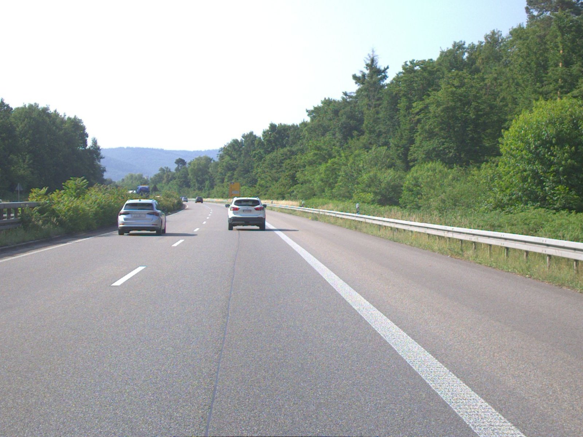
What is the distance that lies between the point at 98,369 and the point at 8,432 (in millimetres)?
3018

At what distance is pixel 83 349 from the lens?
41.0ft

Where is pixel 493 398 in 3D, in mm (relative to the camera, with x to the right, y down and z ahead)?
(1566, 1385, 9721)

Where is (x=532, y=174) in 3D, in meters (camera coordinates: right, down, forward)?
(7.53, -1.38, 39.24)

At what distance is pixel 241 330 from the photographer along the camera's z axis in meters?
14.4

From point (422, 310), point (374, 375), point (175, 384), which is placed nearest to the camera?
point (175, 384)

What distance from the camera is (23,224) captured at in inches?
1586

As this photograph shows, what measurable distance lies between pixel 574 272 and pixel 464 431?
589 inches

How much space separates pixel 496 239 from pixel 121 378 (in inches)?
833

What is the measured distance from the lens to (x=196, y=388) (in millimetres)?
10135

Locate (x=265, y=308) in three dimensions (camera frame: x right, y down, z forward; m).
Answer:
(-0.36, 1.24, 17.33)

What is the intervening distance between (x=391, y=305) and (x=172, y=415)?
372 inches

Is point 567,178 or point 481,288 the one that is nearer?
point 481,288

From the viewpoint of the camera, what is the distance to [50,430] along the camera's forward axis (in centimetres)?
819

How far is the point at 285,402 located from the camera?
9.35 m

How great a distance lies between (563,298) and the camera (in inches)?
771

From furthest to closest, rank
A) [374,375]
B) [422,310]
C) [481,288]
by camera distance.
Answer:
[481,288] > [422,310] > [374,375]

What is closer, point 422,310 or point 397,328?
point 397,328

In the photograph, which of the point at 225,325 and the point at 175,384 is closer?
the point at 175,384

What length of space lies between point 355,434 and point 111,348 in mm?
4888

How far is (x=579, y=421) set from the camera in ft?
28.8

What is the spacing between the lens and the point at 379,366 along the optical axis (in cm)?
1152

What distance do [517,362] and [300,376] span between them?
2367 mm
